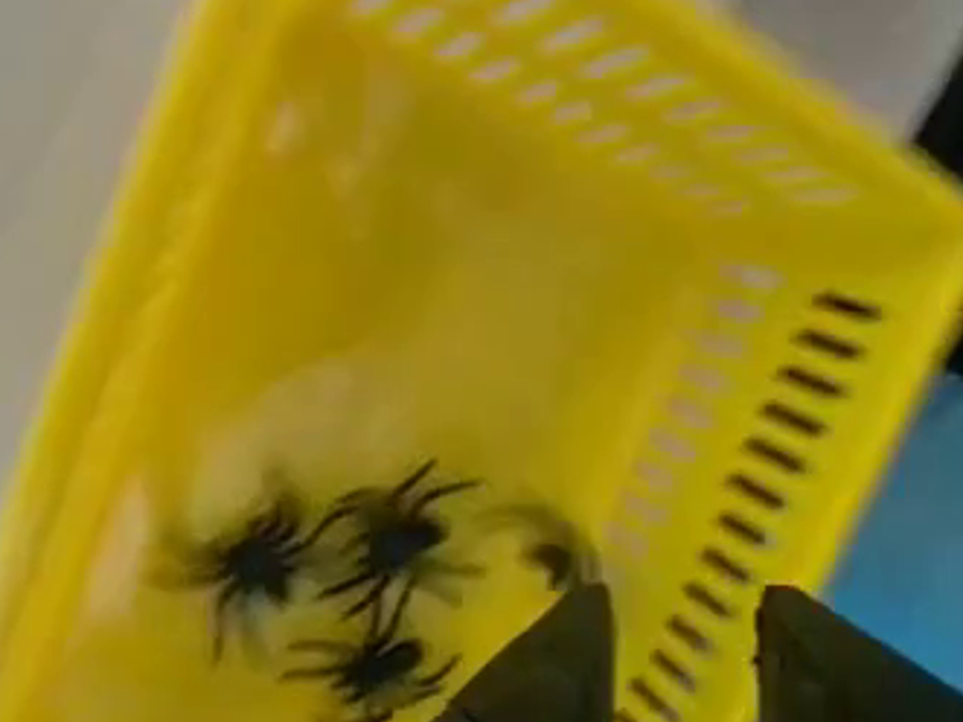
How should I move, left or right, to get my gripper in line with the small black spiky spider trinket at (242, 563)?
left
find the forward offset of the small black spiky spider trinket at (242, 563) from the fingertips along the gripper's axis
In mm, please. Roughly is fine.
55mm
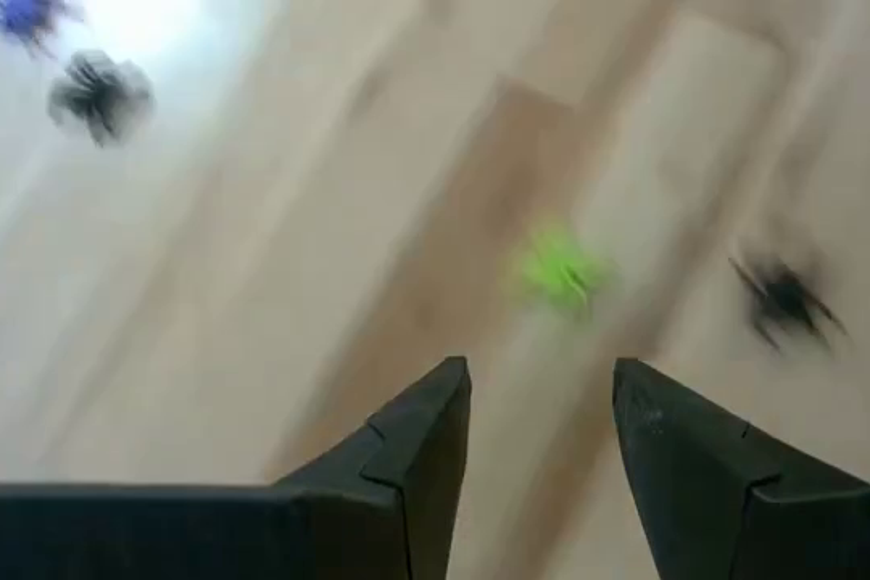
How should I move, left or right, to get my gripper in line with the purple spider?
left
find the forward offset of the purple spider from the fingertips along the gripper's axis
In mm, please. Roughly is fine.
126mm
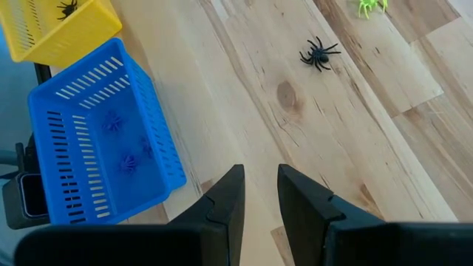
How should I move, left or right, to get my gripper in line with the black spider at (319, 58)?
right
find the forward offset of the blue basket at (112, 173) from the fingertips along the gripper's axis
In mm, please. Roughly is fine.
130mm
